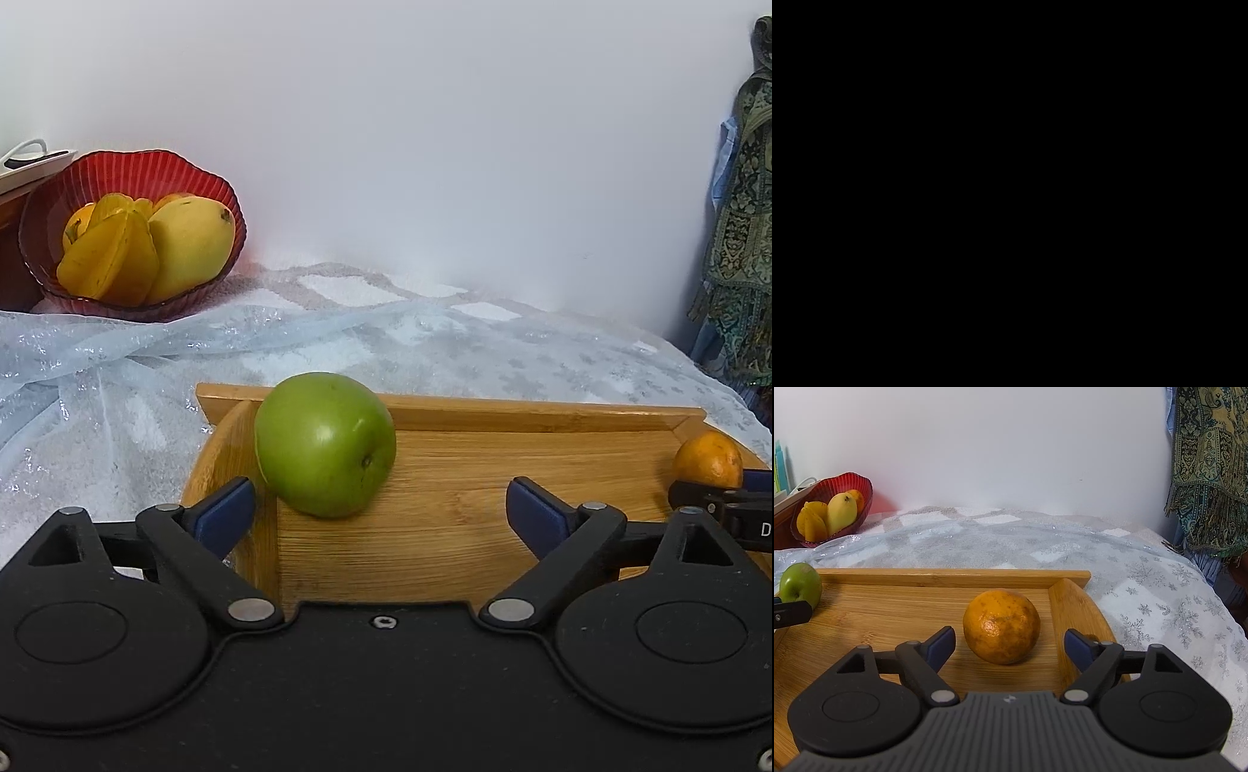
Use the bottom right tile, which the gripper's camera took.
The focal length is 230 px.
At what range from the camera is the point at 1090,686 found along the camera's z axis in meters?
0.062

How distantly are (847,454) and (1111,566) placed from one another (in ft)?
2.221

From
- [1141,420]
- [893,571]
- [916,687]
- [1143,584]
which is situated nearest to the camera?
[916,687]

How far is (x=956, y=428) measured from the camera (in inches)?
16.27

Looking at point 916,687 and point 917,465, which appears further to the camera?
point 917,465

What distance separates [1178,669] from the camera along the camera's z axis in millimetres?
65

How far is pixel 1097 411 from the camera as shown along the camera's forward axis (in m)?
0.369

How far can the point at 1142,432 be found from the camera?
38.1cm

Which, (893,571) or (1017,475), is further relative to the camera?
(1017,475)

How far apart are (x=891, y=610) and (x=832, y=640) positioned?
73mm

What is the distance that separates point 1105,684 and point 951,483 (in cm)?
53.0

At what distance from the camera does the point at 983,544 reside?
0.326 meters

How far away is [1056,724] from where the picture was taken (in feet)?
0.150

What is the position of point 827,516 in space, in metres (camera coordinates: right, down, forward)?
(-0.357, -0.121, 0.325)

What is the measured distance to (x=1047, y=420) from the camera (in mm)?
397

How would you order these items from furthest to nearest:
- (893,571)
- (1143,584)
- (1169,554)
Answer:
(1169,554)
(1143,584)
(893,571)

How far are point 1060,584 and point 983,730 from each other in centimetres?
18.4

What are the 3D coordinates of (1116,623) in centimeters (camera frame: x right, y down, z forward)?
(10.3, 4.3, 20.4)

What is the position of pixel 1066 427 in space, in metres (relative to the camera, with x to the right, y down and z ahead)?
(0.120, -0.327, 0.402)

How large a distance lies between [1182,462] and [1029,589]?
18.98 inches

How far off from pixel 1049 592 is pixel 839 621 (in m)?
0.222

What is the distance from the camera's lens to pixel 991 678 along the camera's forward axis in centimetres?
15.3

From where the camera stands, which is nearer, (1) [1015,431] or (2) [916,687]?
(2) [916,687]
